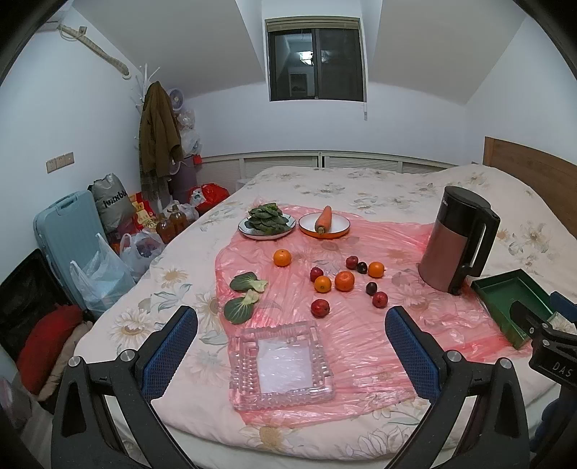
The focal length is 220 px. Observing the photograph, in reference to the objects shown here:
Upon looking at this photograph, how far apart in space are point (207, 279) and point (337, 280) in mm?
306

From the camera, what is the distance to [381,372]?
0.27 metres

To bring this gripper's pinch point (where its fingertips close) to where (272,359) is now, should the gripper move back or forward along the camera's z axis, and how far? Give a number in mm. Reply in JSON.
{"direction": "forward", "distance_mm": 194}

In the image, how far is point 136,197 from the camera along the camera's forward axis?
62.61 inches

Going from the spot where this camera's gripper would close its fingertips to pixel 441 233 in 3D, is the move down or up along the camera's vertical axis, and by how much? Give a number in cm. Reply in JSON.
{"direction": "up", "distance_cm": 5.8}

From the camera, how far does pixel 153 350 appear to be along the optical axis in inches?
2.73

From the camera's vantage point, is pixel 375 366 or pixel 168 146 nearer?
pixel 375 366

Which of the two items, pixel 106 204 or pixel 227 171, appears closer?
pixel 106 204

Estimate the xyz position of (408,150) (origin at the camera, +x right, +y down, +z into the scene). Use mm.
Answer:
(1190, -931, 1847)

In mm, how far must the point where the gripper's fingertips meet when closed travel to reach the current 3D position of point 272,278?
376

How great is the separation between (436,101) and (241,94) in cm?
196.7

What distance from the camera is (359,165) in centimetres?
203.1

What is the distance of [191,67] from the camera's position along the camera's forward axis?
1.41m

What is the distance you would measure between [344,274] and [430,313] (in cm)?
21.1

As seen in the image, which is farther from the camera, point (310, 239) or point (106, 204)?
point (106, 204)

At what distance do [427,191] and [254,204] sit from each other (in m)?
1.00

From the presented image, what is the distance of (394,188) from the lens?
114.8 cm

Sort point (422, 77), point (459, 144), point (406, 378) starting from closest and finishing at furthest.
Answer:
point (406, 378) → point (422, 77) → point (459, 144)

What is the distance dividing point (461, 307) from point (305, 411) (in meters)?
0.40

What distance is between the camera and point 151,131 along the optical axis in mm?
1388

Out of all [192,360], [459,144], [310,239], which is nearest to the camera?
[192,360]

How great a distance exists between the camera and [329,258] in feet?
1.89

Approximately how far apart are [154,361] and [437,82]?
2635 mm

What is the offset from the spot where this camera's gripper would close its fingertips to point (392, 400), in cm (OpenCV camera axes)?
(14.4, 18.4, 9.4)

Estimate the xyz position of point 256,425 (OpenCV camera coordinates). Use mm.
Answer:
(-43, 240, 218)

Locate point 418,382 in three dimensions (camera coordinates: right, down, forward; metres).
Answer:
(0.052, 0.056, 0.065)

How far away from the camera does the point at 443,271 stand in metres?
0.44
